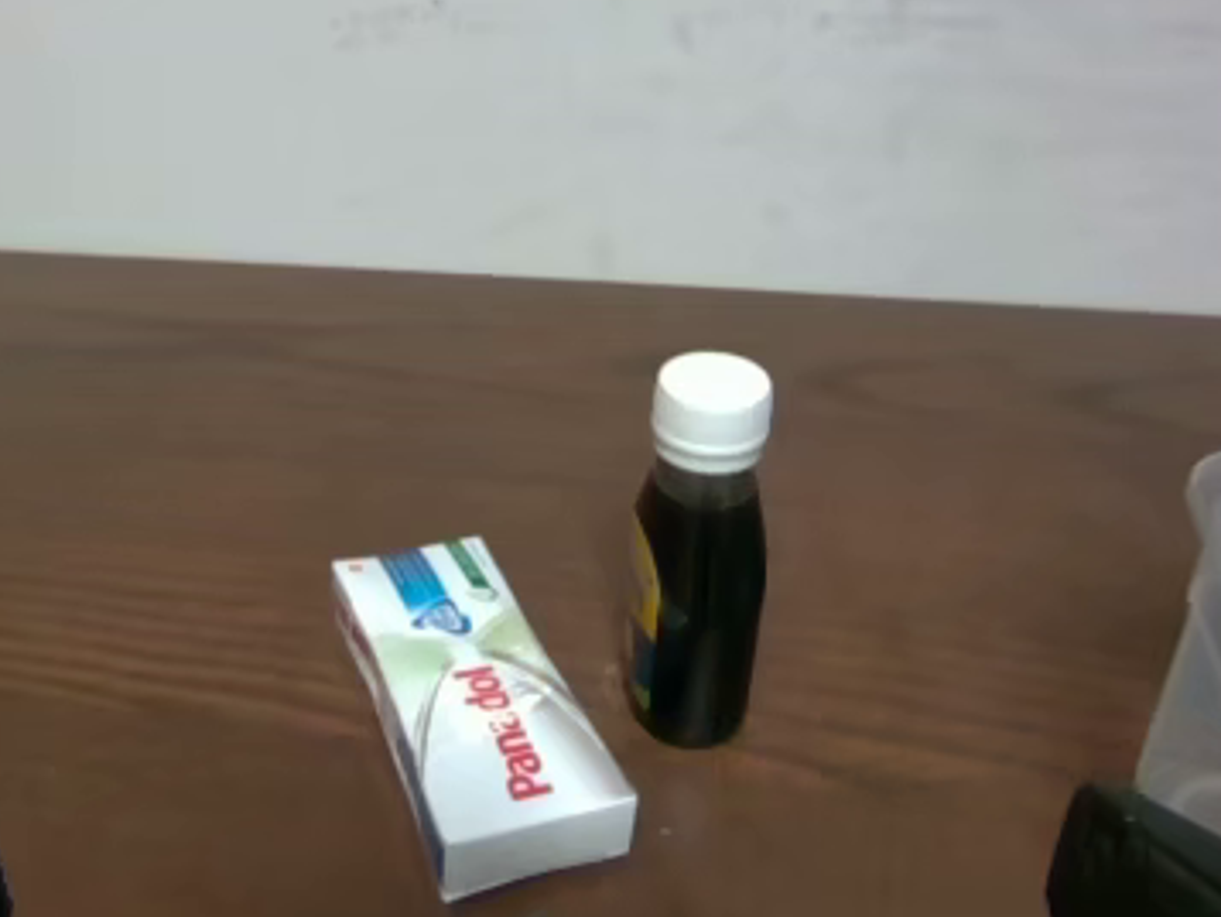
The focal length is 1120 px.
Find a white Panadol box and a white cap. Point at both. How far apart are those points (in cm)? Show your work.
White Panadol box: at (511, 778), depth: about 27.6 cm
White cap: at (716, 388), depth: about 27.6 cm
Difference in the image plane: about 10.9 cm
Depth difference = 27.6 - 27.6 = 0.0 cm
Total distance = sqrt(difference in the image plane^2 + depth difference^2) = sqrt(10.9^2 + 0.0^2) = 10.9 cm
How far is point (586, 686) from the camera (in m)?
0.345
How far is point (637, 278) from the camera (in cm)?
59.6
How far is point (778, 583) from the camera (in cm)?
38.9
